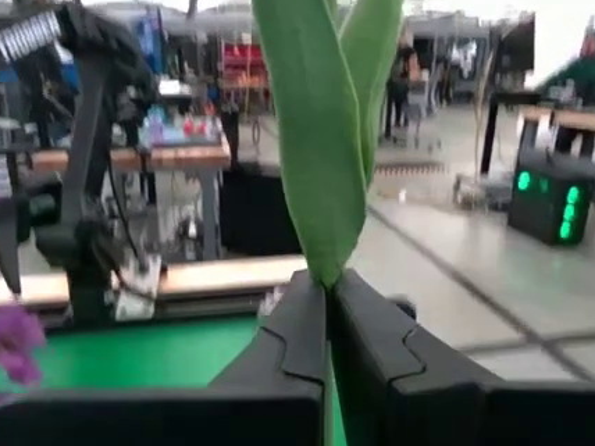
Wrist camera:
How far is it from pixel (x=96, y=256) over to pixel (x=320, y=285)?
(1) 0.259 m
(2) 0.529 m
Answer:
(2)
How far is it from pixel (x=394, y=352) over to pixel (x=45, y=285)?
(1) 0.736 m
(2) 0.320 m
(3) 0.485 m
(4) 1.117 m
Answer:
(1)
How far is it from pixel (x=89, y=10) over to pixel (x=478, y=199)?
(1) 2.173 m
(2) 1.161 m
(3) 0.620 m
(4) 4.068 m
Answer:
(4)
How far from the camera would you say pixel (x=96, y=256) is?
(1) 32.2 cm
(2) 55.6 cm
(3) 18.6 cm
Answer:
(2)
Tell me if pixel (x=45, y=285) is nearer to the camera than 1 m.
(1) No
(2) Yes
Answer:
(2)
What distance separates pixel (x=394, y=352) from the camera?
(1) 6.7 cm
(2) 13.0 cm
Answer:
(1)
